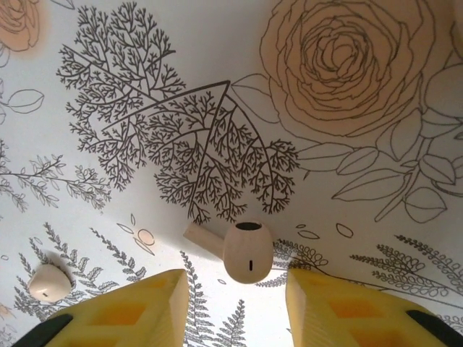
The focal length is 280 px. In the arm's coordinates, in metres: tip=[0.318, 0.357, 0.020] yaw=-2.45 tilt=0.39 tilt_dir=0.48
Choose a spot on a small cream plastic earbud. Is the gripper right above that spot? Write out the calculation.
Small cream plastic earbud: pixel (48, 285)
Spot straight below the gripper: (243, 269)
Gap right in the image ≈ -0.092 m
Gap up in the image ≈ -0.028 m
Image right, in the arm's axes = (cos(yaw), sin(yaw)) = (cos(-2.45), sin(-2.45)) = (-0.770, -0.638)
Image up, in the arm's axes = (-sin(yaw), cos(yaw)) = (0.638, -0.770)
Move = gap right * image right + gap up * image up = -0.092 * (-0.770, -0.638) + (-0.028) * (0.638, -0.770) = (0.053, 0.080) m
Target = tip + move = (0.318, 0.357) + (0.053, 0.080) = (0.371, 0.437) m
Length of the move = sqrt(0.053^2 + 0.080^2) = 0.096 m
Lined up (within 0.02 m)? 0.096 >= 0.02, so no
